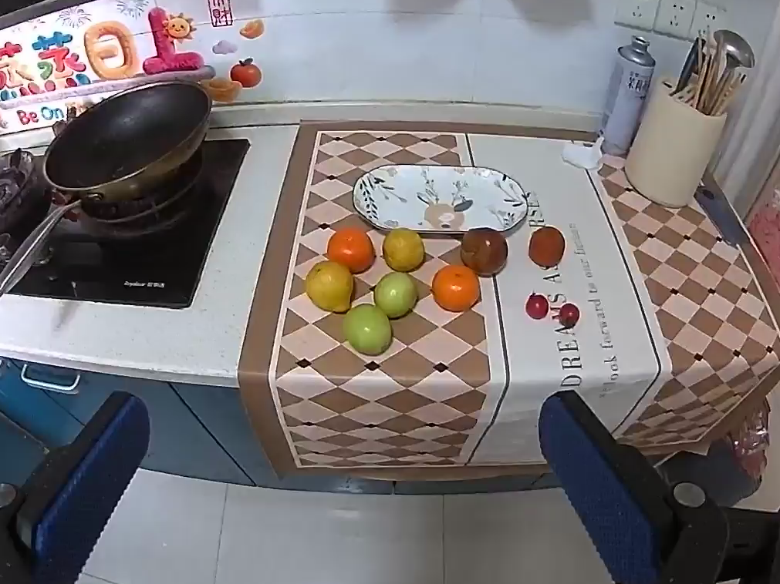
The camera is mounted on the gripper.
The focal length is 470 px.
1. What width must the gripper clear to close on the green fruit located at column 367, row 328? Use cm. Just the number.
5.6
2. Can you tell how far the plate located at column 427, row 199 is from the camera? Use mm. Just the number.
738
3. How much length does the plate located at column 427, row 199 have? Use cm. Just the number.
27.6
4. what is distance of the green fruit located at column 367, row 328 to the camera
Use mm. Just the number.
548
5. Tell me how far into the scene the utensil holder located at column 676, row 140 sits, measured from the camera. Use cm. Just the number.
63.1
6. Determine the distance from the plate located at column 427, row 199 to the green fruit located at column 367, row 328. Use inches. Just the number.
10.9
